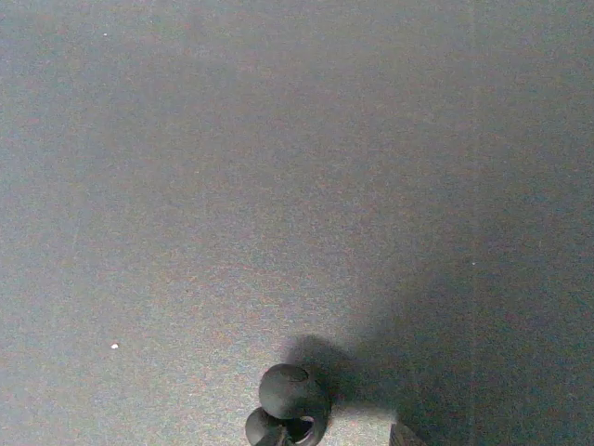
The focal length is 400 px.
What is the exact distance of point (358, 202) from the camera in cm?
12.0

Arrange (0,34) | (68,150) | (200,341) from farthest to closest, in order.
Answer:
(0,34) > (68,150) > (200,341)

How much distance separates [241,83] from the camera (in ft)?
0.470

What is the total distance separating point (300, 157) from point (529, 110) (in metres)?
0.068

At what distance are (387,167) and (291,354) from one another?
6.4 centimetres

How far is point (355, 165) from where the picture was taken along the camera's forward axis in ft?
0.400

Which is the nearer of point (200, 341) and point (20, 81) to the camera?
point (200, 341)

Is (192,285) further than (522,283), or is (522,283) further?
(192,285)

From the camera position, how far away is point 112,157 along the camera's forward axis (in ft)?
0.546

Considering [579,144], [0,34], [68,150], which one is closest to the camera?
[579,144]

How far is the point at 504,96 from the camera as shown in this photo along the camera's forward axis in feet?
0.346

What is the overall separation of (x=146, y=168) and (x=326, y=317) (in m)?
0.090

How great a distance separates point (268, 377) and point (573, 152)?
10.3 centimetres

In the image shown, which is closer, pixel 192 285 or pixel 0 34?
pixel 192 285

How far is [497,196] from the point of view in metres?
0.104

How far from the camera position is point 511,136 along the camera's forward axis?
104mm

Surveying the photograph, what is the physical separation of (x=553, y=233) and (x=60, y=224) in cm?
18.2

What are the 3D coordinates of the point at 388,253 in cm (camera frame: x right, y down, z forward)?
(2.7, 0.9, 11.5)

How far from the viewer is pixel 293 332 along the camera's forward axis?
125mm

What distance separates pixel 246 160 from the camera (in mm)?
139

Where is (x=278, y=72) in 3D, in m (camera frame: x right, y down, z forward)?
(-0.006, -0.051, 0.137)

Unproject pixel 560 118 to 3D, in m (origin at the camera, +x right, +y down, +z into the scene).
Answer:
(0.068, -0.027, 0.099)

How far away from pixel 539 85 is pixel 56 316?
0.631 feet
